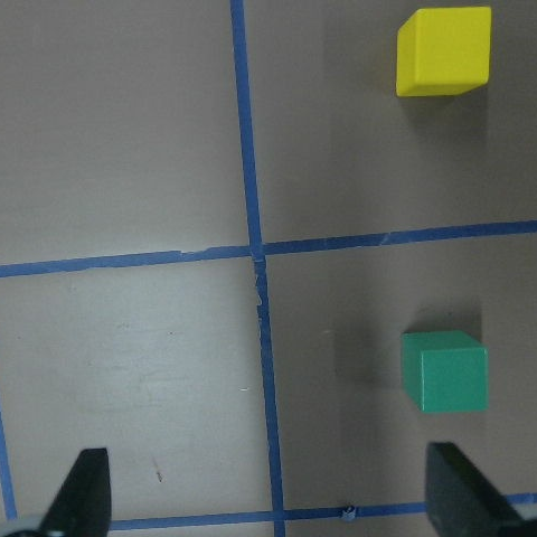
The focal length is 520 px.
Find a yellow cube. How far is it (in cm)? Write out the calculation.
Position in the image: (442, 41)
Edges: (397, 51), (489, 51)
Size in pixels = 489 - 397 = 92 px
Physical size ≈ 6.2 cm
Distance from the camera = focal length × physical size / size in pixels = 520 × 6.2 / 92 = 35.0 cm
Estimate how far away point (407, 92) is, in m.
0.38
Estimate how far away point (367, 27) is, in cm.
39.4
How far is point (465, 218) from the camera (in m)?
0.41
